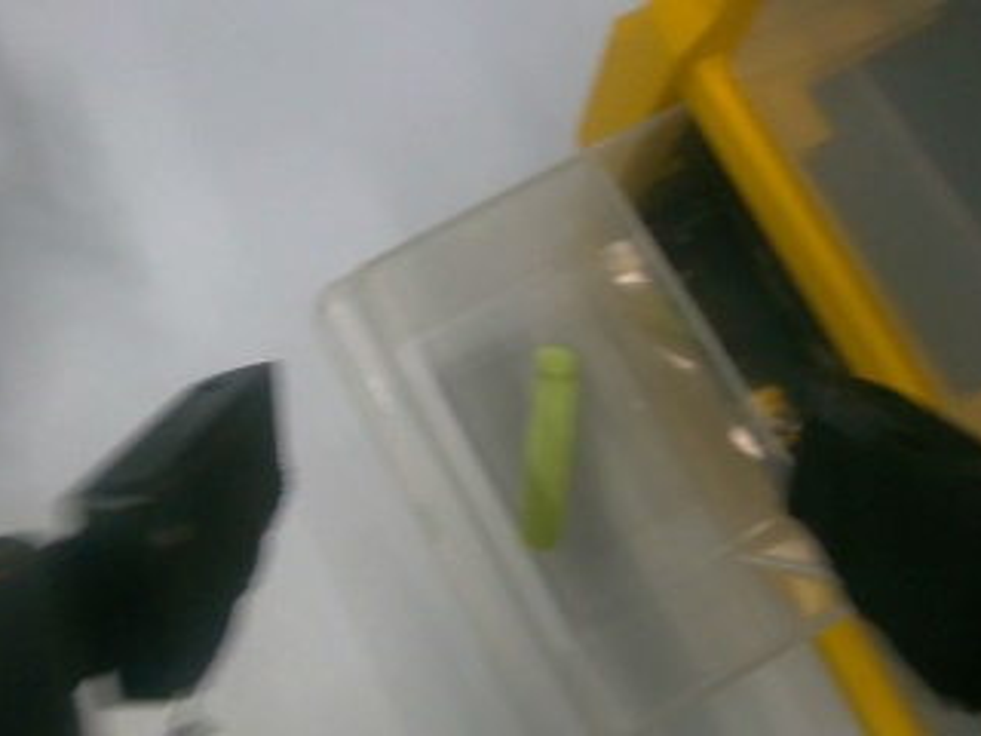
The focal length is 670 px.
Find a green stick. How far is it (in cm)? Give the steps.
Position in the image: (550, 446)
Endpoints: (539, 550), (559, 348)
Size in pixels = √((559 − 539)² + (550 − 348)²) = 203 px
Actual size ≈ 6.6 cm
Distance from the camera = focal length × actual size ÷ size in pixels = 670 × 6.6 ÷ 203 = 21.8 cm
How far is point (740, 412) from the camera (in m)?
0.16
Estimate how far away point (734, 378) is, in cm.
15.3
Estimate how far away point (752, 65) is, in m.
0.14
